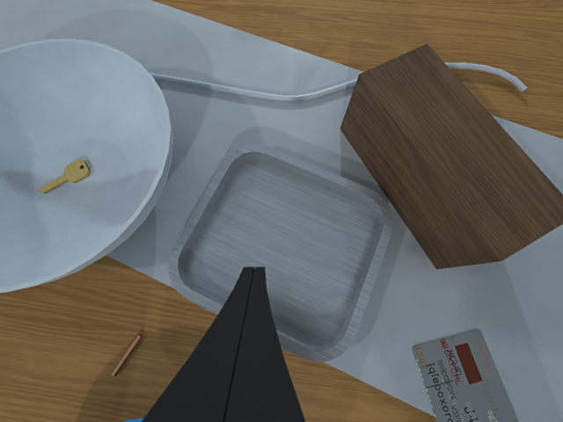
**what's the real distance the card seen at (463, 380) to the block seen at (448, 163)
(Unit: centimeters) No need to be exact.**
about 15 cm

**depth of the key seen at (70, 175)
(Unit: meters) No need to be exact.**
about 0.22 m

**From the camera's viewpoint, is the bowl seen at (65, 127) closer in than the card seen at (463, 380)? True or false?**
false

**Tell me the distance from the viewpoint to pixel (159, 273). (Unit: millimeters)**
about 207 mm

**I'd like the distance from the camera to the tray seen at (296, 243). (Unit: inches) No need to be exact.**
about 8 in

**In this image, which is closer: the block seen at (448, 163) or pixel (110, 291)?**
the block seen at (448, 163)

